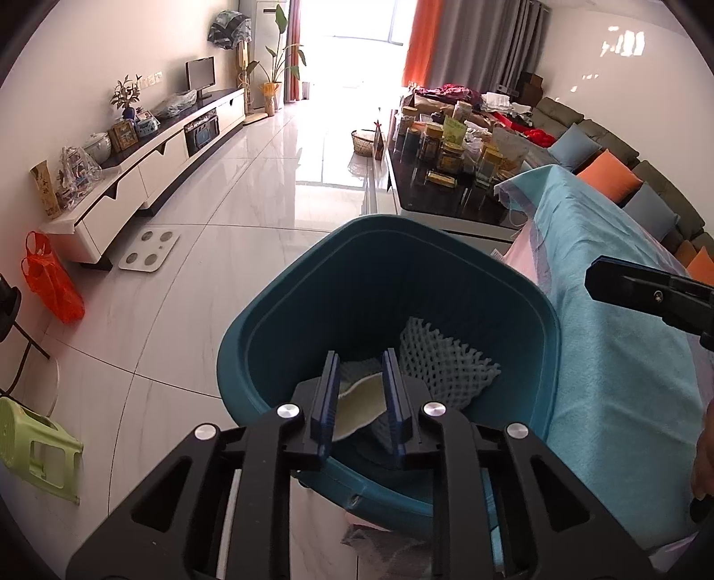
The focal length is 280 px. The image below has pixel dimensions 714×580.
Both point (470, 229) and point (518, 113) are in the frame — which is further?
point (518, 113)

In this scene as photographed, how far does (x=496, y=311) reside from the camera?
225 millimetres

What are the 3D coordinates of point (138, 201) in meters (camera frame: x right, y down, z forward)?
(-1.153, -0.444, 1.017)

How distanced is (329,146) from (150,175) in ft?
4.320

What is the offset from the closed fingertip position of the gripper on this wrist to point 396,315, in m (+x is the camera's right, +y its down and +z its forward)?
(0.036, -0.007, 0.144)

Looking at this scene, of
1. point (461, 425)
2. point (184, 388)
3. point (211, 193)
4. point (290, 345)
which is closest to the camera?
point (461, 425)

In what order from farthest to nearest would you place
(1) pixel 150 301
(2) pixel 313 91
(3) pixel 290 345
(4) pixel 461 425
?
(2) pixel 313 91 > (1) pixel 150 301 > (3) pixel 290 345 > (4) pixel 461 425

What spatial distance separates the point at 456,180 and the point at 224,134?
1.899m

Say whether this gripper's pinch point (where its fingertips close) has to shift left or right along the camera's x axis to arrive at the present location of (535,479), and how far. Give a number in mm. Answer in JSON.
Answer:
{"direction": "right", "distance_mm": 40}

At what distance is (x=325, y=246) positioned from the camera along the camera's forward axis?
202mm

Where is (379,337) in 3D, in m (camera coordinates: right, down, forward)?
(0.019, 0.052, 0.286)

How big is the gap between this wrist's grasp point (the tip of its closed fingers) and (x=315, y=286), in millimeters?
87

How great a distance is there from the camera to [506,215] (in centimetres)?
81.6

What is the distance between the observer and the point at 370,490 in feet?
0.301

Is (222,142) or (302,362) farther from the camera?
(222,142)

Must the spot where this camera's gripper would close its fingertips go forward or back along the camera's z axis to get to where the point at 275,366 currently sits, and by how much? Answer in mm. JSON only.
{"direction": "forward", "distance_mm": 53}

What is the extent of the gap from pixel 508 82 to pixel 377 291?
3760 millimetres

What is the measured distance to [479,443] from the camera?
61 millimetres

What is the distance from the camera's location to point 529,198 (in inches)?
14.12

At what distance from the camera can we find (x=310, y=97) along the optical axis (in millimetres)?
2954

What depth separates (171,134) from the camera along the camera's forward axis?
1.139 m

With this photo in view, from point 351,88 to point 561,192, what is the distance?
3.942 m

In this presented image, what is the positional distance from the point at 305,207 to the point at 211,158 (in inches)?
40.98

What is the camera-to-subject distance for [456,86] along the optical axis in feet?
7.087

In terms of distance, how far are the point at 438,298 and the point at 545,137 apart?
250.3cm

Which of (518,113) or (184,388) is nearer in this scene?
(184,388)

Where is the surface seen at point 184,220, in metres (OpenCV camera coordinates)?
(-0.922, -0.350, 1.187)
